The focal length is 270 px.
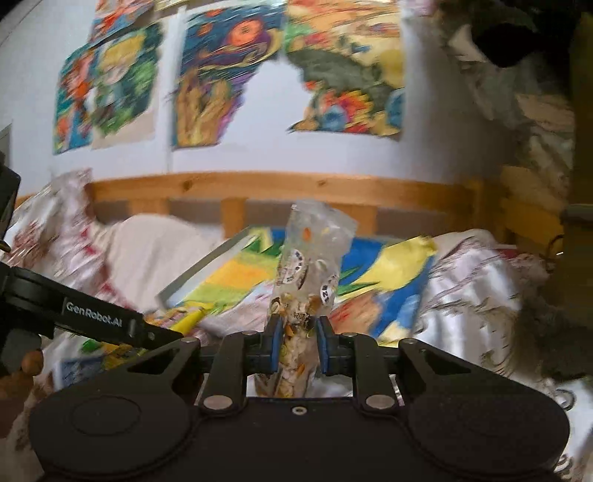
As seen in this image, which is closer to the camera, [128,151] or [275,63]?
[275,63]

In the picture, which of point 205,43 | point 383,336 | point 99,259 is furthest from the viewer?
point 205,43

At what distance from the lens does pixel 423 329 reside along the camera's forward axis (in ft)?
0.945

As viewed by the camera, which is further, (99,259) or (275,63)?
(275,63)

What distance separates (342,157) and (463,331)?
42.3 centimetres

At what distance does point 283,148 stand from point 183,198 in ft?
0.787

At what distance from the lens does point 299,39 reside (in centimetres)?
47.0

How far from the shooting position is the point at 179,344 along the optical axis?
0.083m

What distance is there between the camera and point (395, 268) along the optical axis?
0.406 meters

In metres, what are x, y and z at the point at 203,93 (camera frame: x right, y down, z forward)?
(-0.222, -0.374, 0.534)

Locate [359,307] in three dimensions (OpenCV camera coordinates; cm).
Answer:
(6.3, 5.4, 28.2)

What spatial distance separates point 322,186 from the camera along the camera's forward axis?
507 millimetres

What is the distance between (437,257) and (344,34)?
0.499 m

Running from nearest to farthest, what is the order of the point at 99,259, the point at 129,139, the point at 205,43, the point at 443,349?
1. the point at 443,349
2. the point at 99,259
3. the point at 205,43
4. the point at 129,139

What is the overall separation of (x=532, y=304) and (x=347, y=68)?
1.768ft

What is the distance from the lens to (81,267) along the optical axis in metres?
0.393

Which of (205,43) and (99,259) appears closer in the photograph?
(99,259)

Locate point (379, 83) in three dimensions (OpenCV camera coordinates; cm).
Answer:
(16.7, -36.0, 48.5)

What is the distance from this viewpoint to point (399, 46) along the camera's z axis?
1.453 feet

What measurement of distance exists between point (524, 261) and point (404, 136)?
1.168ft

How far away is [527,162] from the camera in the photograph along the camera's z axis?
1.062 ft

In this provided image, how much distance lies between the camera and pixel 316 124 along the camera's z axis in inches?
21.10

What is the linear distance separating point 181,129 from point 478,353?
2.298 ft
